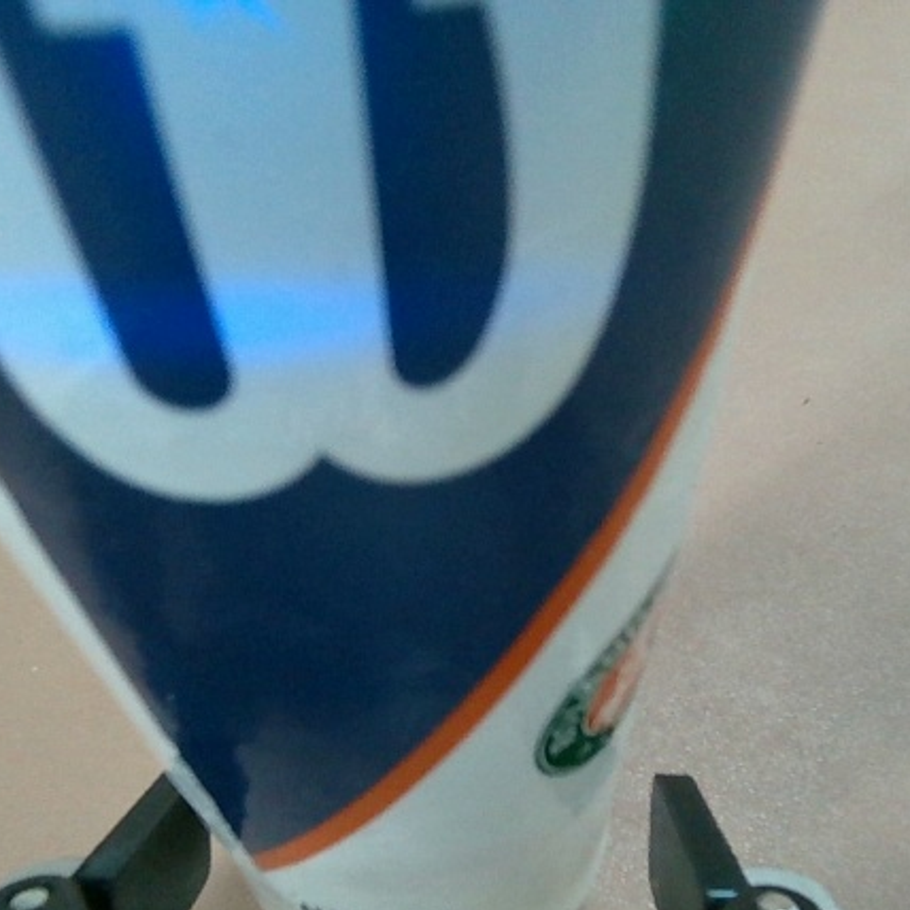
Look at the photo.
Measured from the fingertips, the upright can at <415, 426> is 0.117 meters away.
